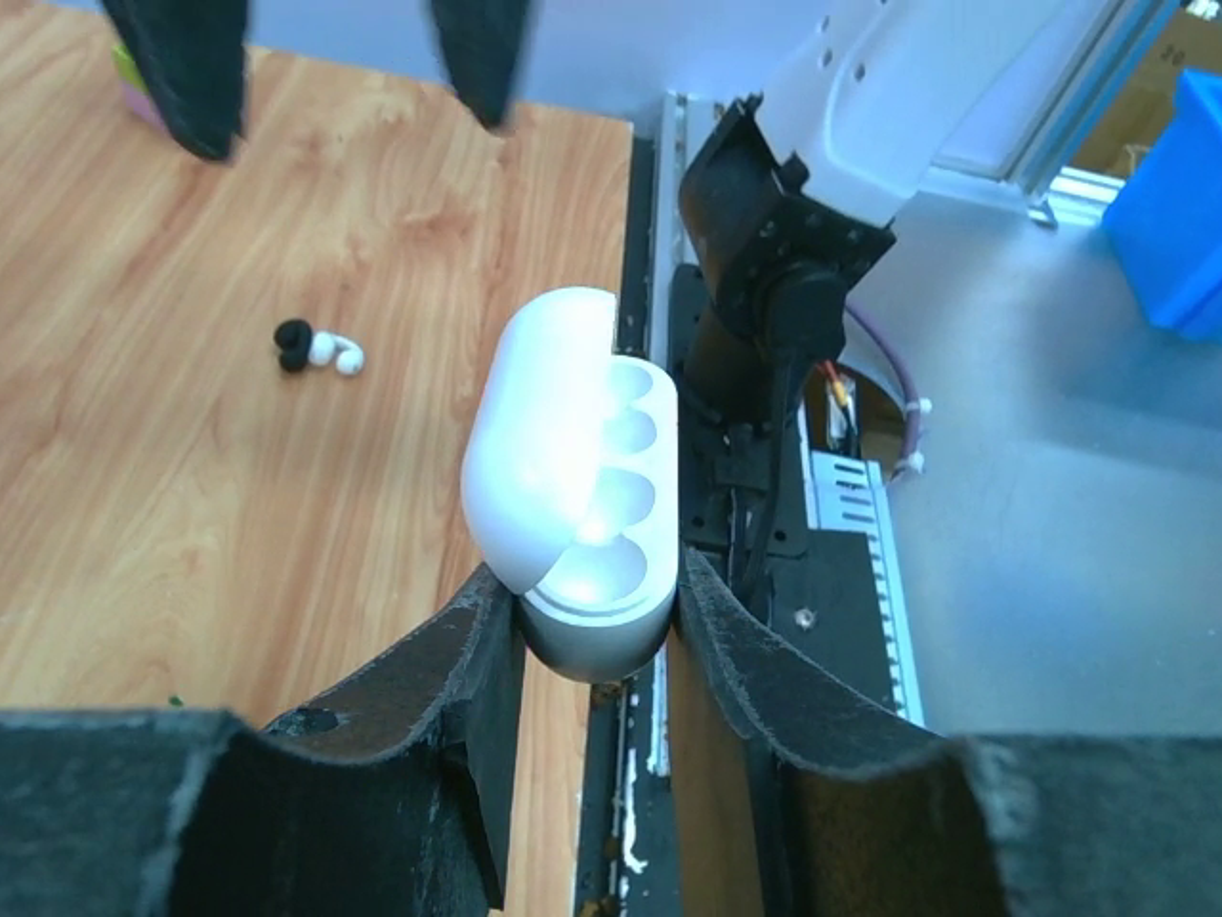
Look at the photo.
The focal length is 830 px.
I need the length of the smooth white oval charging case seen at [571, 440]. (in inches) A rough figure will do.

2 in end to end.

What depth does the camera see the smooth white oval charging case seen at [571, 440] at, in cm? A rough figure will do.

The depth is 11 cm.

